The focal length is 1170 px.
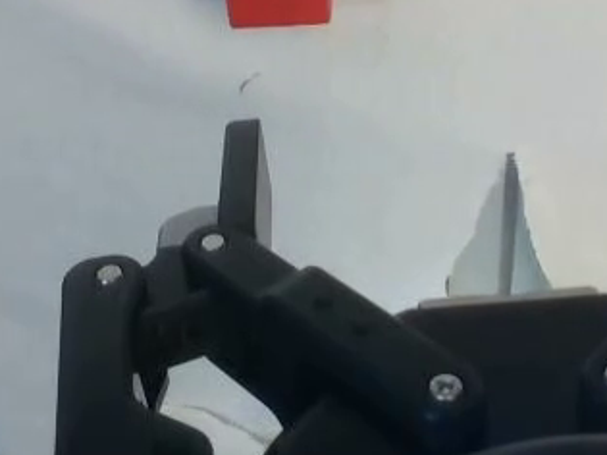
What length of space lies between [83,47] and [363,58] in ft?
0.49

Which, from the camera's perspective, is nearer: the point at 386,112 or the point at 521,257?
the point at 386,112

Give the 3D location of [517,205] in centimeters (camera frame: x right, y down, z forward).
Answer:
(12.7, -1.3, 69.6)

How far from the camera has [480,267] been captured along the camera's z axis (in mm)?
731

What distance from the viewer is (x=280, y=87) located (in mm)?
651

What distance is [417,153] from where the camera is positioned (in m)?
0.68

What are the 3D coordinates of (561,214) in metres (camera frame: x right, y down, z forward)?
(0.155, -0.007, 0.700)

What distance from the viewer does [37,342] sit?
31.37 inches

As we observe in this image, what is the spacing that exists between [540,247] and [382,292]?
106 millimetres

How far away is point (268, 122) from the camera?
2.187 feet

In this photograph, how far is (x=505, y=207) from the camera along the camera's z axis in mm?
699

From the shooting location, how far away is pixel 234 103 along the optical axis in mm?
659

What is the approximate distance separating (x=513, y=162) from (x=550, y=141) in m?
0.02

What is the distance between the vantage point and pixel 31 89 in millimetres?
661

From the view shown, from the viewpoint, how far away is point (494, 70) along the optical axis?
638mm

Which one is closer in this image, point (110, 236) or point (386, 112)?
point (386, 112)

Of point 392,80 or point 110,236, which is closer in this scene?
point 392,80

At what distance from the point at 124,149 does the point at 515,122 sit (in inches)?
8.85

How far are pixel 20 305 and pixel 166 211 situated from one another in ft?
0.44

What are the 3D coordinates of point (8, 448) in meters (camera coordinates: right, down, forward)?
(-0.219, 0.165, 0.873)

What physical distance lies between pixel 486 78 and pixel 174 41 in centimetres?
17.0
